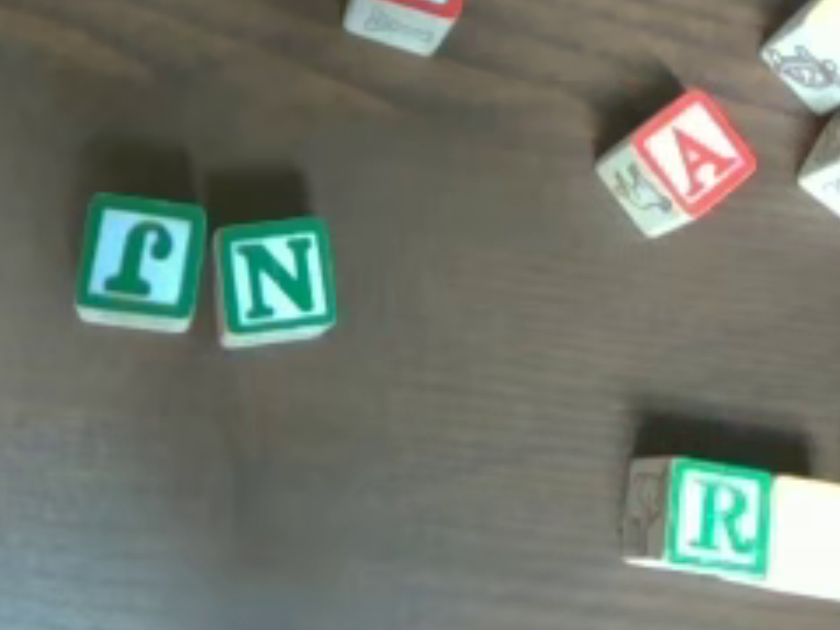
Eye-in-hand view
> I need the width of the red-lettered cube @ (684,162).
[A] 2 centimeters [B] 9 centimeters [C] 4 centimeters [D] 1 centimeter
[C]
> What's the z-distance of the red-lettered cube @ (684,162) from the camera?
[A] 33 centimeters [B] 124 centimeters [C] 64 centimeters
[A]
